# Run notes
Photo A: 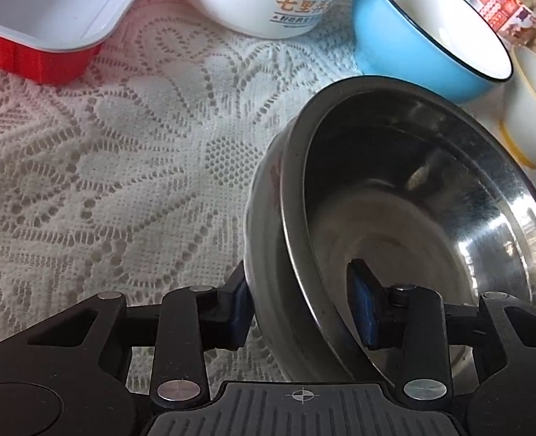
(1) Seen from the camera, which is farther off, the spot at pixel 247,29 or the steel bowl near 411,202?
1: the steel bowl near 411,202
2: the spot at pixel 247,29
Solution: 2: the spot at pixel 247,29
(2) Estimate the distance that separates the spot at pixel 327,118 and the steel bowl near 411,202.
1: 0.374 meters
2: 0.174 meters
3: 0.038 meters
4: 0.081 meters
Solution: 4: 0.081 meters
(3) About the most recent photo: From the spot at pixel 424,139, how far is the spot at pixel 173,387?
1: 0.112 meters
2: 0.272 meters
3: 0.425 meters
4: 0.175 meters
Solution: 4: 0.175 meters
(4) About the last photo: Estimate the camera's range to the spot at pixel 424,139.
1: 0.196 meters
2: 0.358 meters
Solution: 1: 0.196 meters
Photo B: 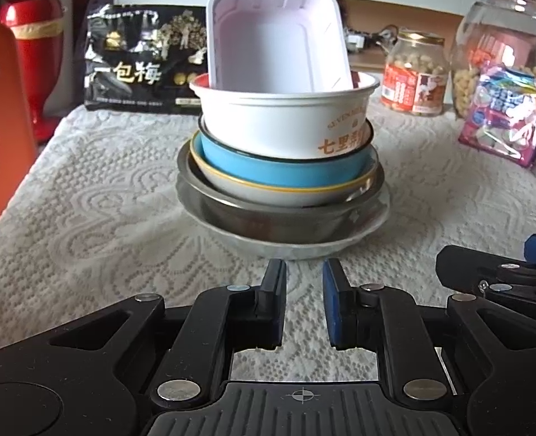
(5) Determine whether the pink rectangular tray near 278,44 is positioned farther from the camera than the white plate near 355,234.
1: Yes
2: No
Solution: 1: Yes
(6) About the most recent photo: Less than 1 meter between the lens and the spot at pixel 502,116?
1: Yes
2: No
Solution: 1: Yes
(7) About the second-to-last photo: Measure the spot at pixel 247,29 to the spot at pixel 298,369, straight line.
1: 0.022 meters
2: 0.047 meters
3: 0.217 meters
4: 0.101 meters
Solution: 3: 0.217 meters
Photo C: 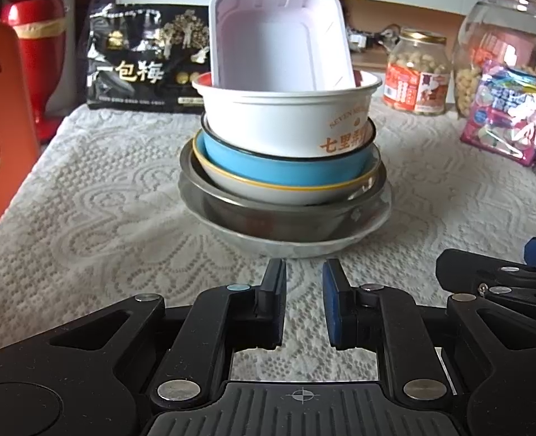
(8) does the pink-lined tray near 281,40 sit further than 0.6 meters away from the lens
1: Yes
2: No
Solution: 2: No
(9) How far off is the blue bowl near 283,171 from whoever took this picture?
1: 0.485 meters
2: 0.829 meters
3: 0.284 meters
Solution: 3: 0.284 meters
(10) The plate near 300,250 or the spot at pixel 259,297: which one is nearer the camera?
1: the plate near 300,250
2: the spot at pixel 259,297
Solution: 2: the spot at pixel 259,297
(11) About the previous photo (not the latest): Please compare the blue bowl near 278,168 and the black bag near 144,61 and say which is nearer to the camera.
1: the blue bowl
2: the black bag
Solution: 1: the blue bowl
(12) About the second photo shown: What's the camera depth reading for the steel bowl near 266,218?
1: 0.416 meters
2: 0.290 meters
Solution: 2: 0.290 meters
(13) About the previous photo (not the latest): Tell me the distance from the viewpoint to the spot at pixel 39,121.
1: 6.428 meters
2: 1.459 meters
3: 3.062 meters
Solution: 2: 1.459 meters
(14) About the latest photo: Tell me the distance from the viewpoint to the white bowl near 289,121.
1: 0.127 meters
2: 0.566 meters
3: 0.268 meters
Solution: 3: 0.268 meters
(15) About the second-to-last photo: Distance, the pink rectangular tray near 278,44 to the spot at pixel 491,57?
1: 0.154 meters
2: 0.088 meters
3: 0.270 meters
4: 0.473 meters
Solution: 4: 0.473 meters
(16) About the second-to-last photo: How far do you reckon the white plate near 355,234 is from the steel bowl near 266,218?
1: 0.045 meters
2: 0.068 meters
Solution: 2: 0.068 meters
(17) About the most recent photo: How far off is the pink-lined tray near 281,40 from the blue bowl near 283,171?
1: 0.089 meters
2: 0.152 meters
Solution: 2: 0.152 meters
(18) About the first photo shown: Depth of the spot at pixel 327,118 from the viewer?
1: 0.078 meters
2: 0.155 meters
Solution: 2: 0.155 meters
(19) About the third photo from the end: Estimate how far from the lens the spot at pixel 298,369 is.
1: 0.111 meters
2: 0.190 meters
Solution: 1: 0.111 meters
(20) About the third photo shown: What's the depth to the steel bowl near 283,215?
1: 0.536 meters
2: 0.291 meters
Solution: 2: 0.291 meters
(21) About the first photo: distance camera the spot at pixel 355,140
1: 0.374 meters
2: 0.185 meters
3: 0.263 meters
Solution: 2: 0.185 meters
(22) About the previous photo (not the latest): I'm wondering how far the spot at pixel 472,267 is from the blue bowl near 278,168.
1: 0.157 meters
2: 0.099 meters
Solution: 1: 0.157 meters
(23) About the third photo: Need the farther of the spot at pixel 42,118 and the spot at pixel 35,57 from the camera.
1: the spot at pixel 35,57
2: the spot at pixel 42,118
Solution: 2: the spot at pixel 42,118
